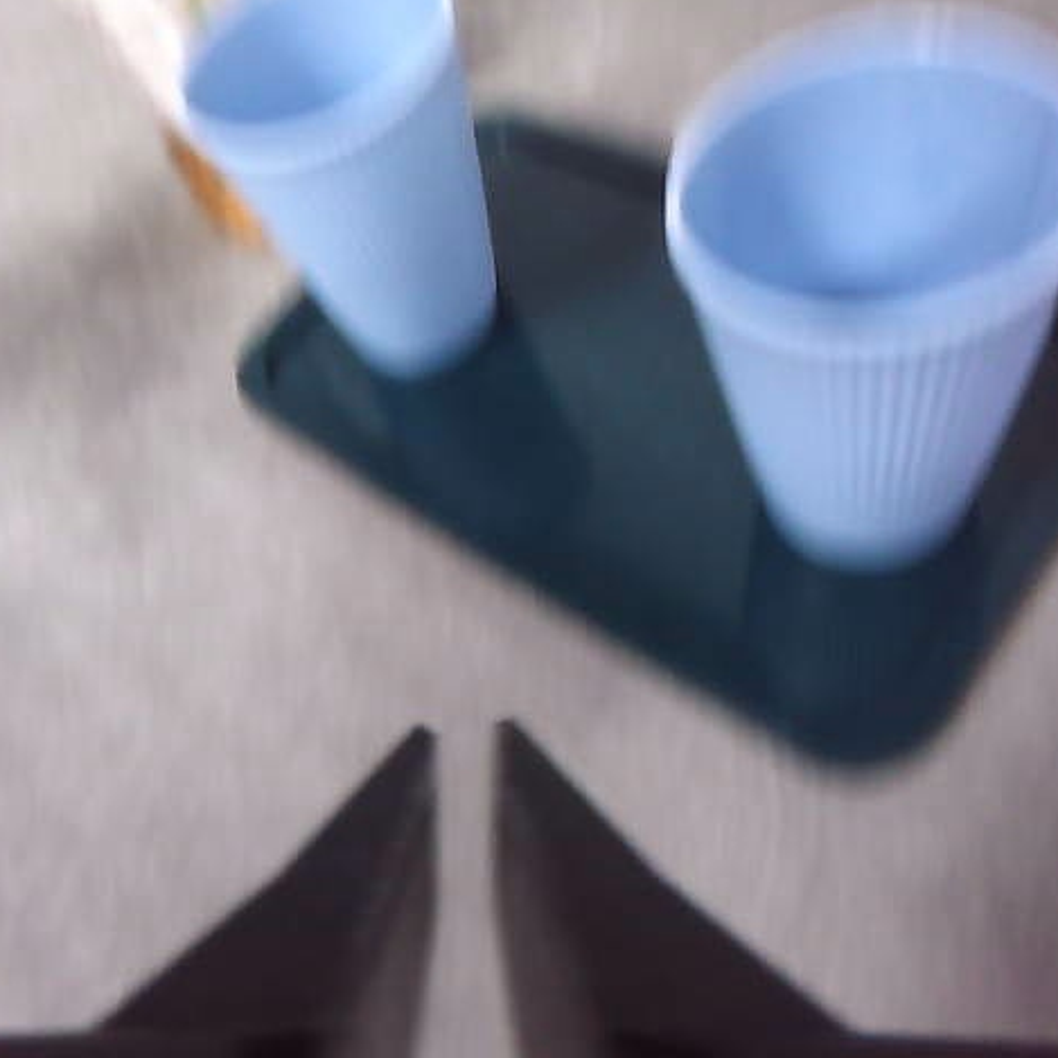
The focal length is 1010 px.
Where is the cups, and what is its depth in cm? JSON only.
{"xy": [344, 170], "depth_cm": 27.5}
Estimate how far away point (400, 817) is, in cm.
9.6
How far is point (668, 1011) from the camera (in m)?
0.068
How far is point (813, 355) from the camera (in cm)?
20.0
